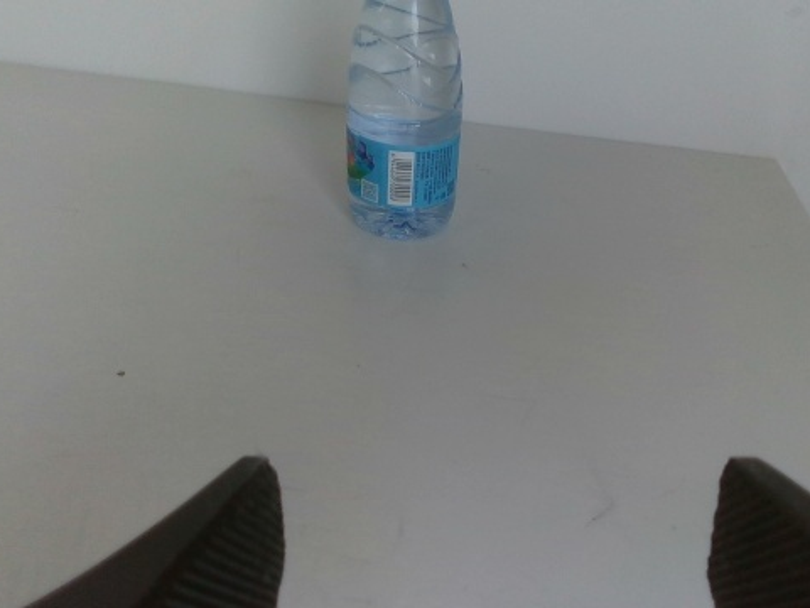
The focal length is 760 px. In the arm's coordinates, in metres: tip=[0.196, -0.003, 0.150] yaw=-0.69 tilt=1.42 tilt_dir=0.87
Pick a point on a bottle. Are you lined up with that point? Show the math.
Bottle: at (404, 117)
Going straight down, the gripper lands: below the picture
Offset right in the picture ≈ -0.037 m
Offset up in the picture ≈ 0.312 m
Picture right, in the arm's axes = (cos(yaw), sin(yaw)) = (cos(-0.69), sin(-0.69)) = (0.771, -0.637)
Picture up, in the arm's axes = (-sin(yaw), cos(yaw)) = (0.637, 0.771)
Move = offset right × picture right + offset up × picture up = -0.037 × (0.771, -0.637) + 0.312 × (0.637, 0.771) = (0.170, 0.264) m
New position = tip + move = (0.196, -0.003) + (0.170, 0.264) = (0.366, 0.261) m
Length of the move = √(0.170² + 0.264²) = 0.314 m
Lined up (within 0.02 m)? 0.314 ≥ 0.02, so no
